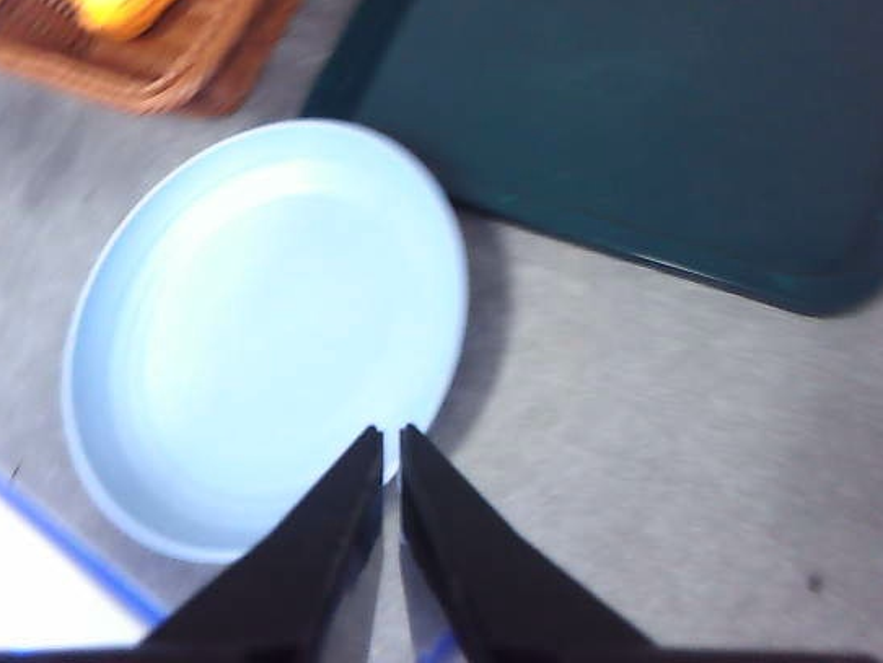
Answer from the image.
Q: How far away does the black tray located at (655, 88) sit from the point where this was shot?
A: 31.0 cm
Q: How should I move, left or right, to get my gripper in line with the light-blue plate located at (271, 308)?
A: left
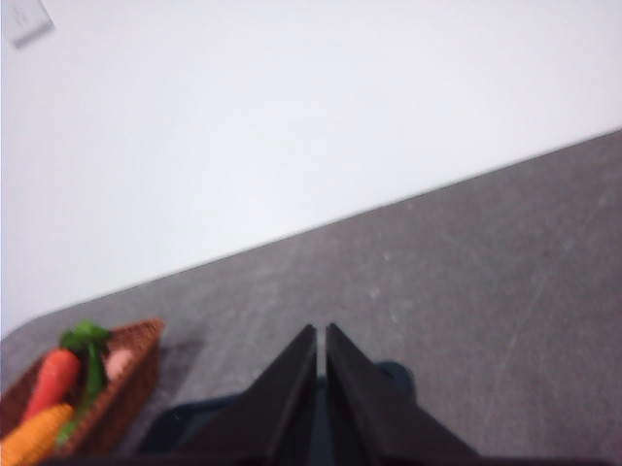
Q: How far away does the brown wicker basket located at (102, 426) sit from the point where this was shot?
A: 42.8 cm
Q: How should I move, left or right, to get my gripper in line with the brown wicker basket located at (102, 426)?
A: left
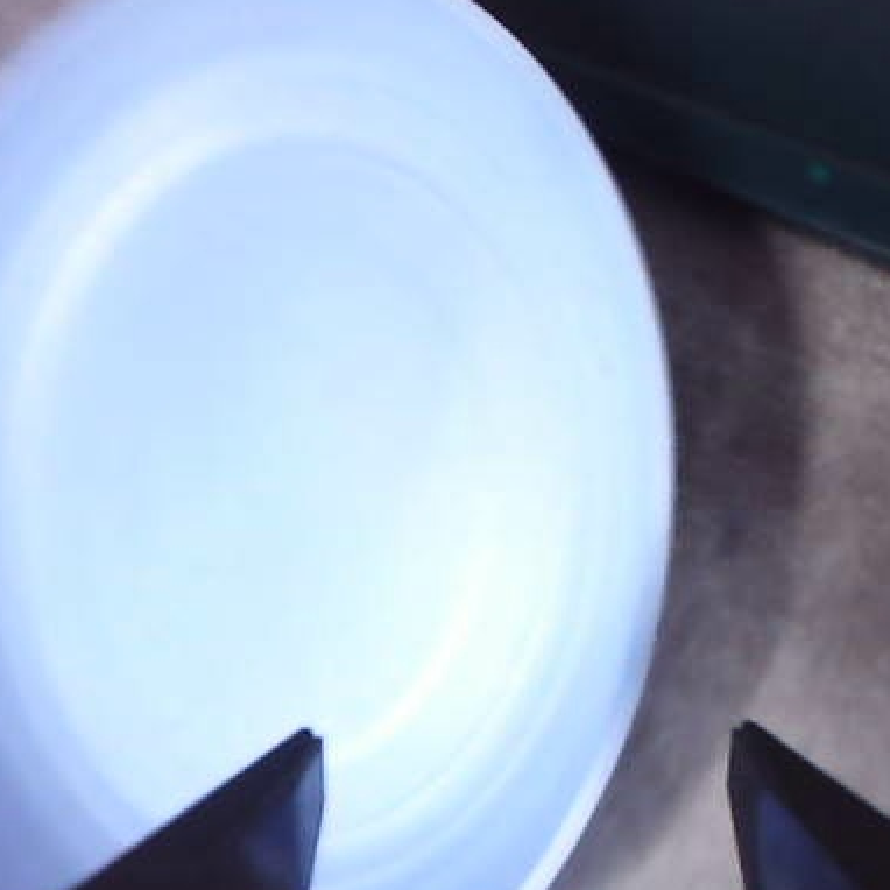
Q: How far away does the plate located at (269, 422) sit from the point where this was shot?
A: 21.6 cm
Q: How should I move, left or right, to get my gripper in line with the plate located at (269, 422)?
A: left
